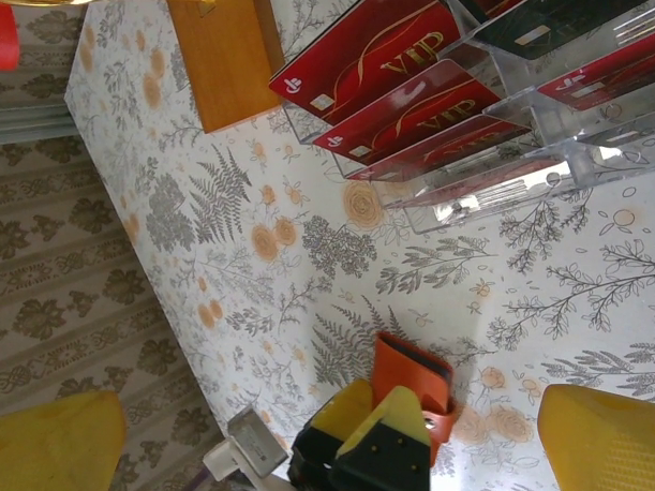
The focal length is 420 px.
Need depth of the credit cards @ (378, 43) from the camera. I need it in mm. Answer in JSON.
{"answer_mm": 171}
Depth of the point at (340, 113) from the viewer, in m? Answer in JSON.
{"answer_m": 0.216}
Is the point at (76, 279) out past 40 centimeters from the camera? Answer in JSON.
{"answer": true}
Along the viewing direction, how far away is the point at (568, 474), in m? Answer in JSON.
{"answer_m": 0.084}
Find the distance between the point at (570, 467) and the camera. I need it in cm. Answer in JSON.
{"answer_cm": 8.3}
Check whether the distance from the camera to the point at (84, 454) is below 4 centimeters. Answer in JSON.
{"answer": false}
